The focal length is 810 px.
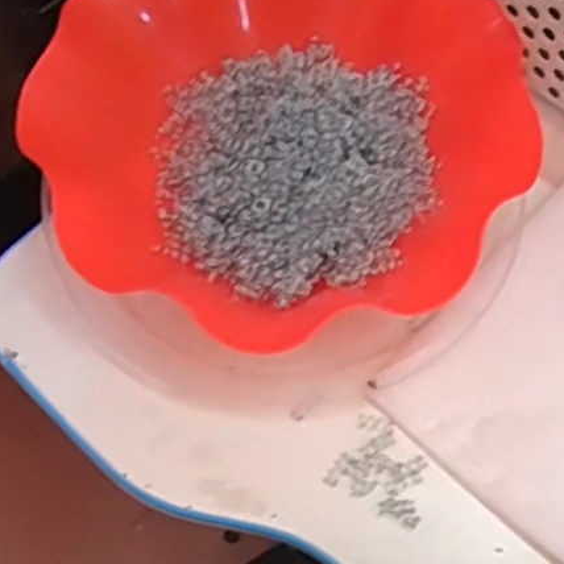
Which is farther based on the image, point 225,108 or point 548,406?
point 225,108

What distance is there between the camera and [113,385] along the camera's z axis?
0.391 metres

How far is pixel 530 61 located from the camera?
418mm

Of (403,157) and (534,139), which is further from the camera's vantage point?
(403,157)

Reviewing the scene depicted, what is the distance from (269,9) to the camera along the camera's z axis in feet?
1.472

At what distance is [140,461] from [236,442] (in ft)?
0.147

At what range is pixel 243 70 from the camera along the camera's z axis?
43.4 centimetres

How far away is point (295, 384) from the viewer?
381mm

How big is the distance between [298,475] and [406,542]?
0.185 feet

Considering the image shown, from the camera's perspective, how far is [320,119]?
0.409 meters

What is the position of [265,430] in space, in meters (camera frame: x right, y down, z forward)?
(-0.008, 0.069, 0.377)

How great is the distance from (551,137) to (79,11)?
25.1 cm

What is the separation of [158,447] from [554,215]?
22.6 centimetres

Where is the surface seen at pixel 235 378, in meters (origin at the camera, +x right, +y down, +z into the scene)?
(-0.022, 0.046, 0.384)

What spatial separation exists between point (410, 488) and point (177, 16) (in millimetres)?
274

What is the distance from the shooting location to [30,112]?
375 mm

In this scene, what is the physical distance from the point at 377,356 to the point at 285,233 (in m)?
0.072

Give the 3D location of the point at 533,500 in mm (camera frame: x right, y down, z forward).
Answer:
(112, 97, 353)

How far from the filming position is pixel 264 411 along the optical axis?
0.380m

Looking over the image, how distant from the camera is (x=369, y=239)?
1.254 ft

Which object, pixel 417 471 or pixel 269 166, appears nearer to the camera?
pixel 417 471
